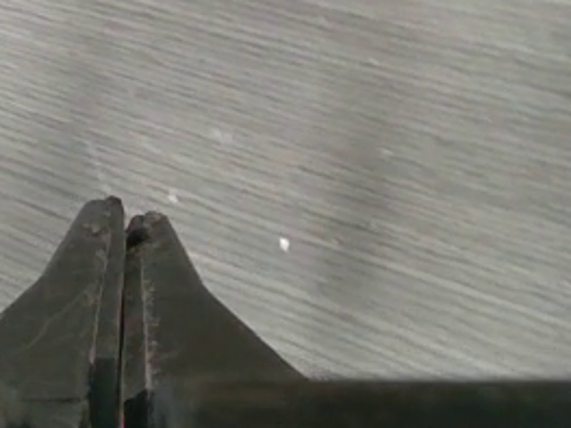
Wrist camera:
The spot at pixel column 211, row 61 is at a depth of 257mm.
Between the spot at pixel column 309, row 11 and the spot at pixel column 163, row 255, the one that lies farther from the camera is the spot at pixel column 309, row 11.
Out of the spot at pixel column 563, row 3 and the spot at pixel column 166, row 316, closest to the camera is the spot at pixel column 166, row 316.
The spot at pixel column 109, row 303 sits 102mm from the camera.
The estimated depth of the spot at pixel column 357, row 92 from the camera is 246mm.
